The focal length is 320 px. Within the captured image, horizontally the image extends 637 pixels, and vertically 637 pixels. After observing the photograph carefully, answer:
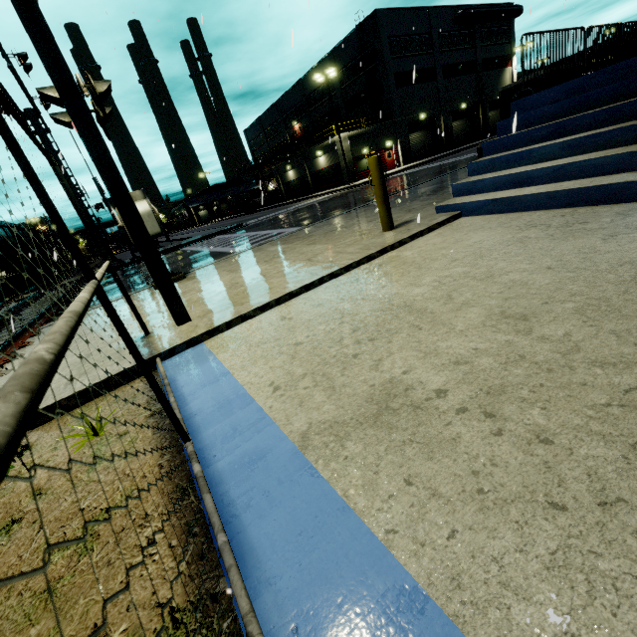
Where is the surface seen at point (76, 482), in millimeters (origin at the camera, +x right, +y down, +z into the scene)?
(-1501, 1014, 1973)

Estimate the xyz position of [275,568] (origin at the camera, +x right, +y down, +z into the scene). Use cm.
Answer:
(-15, 89, 113)

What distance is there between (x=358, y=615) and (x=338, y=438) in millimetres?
720

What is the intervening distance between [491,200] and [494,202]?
0.18 ft

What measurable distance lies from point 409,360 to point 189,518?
147cm

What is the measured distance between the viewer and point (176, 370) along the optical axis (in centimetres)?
296

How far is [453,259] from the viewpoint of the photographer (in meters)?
3.54

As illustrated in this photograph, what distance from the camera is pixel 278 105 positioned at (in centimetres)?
5225

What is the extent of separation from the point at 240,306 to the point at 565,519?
3.49 meters

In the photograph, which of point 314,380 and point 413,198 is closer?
point 314,380

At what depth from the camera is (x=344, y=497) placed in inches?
51.5

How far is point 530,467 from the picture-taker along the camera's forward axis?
1.20 metres

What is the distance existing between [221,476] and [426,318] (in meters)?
1.77

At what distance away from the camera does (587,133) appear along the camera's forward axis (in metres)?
4.45

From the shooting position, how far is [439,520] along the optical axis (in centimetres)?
112

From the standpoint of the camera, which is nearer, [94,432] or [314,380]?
[314,380]

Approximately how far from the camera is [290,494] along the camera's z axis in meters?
1.40

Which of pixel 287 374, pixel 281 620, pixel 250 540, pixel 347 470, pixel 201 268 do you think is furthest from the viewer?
pixel 201 268

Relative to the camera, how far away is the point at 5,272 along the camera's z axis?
2008 cm

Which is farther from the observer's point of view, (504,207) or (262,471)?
(504,207)

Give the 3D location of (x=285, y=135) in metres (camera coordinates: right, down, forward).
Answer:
(-5.70, -31.20, 54.41)

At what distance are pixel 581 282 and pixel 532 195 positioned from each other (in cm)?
262

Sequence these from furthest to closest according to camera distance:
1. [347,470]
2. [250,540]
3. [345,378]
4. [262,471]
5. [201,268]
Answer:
[201,268]
[345,378]
[262,471]
[347,470]
[250,540]
